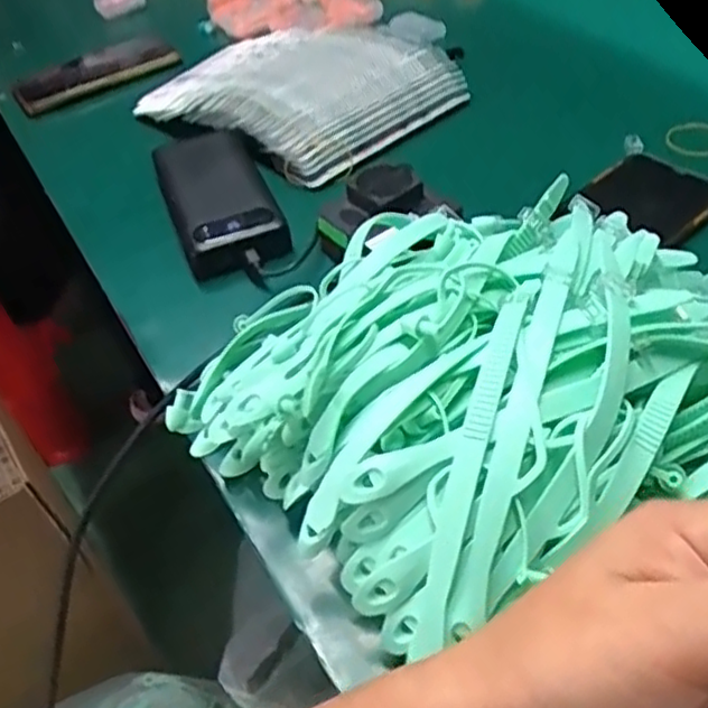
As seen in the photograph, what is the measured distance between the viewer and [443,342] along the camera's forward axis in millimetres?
343

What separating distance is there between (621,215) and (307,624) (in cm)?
28.5

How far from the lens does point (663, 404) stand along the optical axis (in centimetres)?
32.1

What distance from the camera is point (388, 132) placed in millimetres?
580

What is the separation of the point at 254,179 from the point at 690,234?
0.305 m

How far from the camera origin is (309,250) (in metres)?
0.499

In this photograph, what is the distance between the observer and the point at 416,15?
0.718 m

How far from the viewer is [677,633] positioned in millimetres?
170

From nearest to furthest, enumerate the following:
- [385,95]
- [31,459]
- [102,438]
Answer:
[385,95] < [31,459] < [102,438]

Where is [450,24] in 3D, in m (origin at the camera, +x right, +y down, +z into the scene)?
(0.097, -0.329, 0.729)

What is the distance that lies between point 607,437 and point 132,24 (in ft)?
2.324

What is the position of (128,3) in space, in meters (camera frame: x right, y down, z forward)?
(-0.237, -0.368, 0.769)

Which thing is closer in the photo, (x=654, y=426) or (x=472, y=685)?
(x=472, y=685)

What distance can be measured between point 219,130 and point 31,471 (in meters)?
0.721

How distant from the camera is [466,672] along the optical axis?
195mm

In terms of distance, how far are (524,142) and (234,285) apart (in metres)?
0.311

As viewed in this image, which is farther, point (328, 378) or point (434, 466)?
point (328, 378)

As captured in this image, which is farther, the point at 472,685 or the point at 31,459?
the point at 31,459

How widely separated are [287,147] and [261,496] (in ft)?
0.940

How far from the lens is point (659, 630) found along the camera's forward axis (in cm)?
17.1

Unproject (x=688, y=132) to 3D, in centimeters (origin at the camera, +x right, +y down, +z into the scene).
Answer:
(26.0, -17.2, 56.8)

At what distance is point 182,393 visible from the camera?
415 mm

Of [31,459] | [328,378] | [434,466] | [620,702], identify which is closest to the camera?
[620,702]
